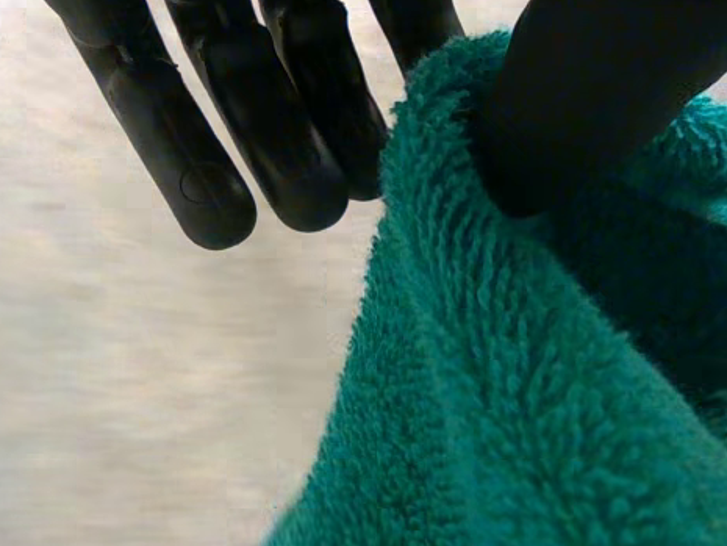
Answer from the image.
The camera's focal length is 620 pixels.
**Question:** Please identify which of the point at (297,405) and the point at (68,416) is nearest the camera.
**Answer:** the point at (68,416)

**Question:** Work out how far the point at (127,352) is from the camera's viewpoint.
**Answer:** about 54.7 cm

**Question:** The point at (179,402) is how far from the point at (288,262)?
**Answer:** about 17.0 cm

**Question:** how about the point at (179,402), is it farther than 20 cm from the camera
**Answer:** yes

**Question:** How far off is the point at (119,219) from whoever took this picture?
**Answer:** about 56.8 cm

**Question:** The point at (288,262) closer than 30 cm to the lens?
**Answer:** no

